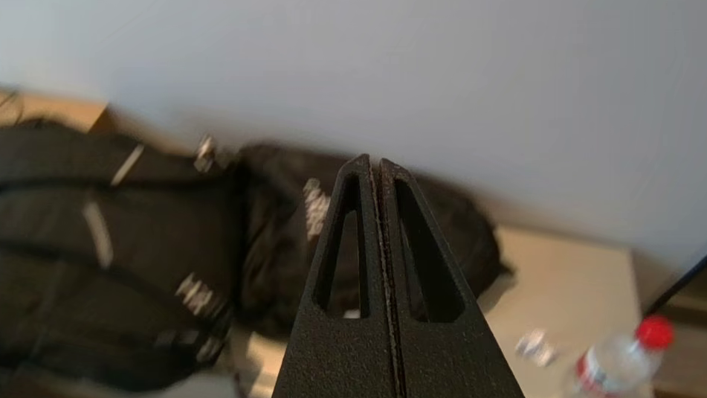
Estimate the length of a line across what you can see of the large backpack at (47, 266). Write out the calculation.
True span ≈ 29.8 cm
Endpoints: (33, 364), (69, 128)
Span in pixels = √((69 - 33)² + (364 - 128)²) = 239 px
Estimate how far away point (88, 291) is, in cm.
53.4
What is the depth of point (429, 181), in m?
0.76
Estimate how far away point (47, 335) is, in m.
0.52
